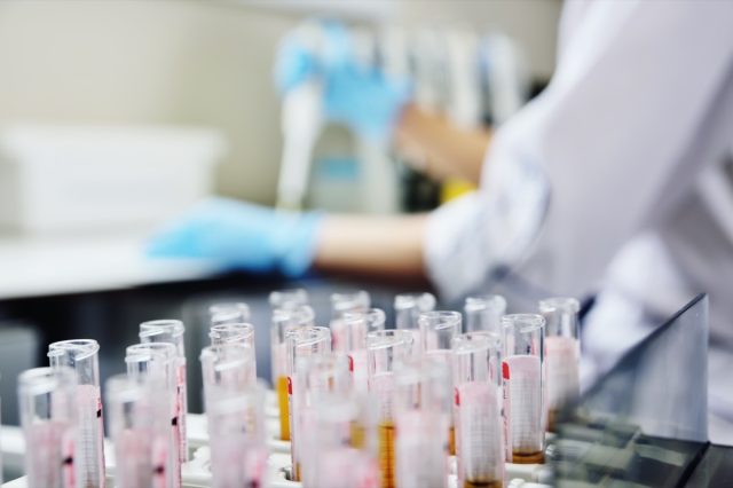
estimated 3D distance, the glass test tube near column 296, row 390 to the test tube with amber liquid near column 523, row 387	0.11 m
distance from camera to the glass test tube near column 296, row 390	0.55 m
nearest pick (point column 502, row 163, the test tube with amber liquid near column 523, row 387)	the test tube with amber liquid near column 523, row 387
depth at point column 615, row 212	0.71 m
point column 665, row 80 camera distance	0.68 m
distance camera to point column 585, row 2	0.71 m
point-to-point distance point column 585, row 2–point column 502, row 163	0.12 m
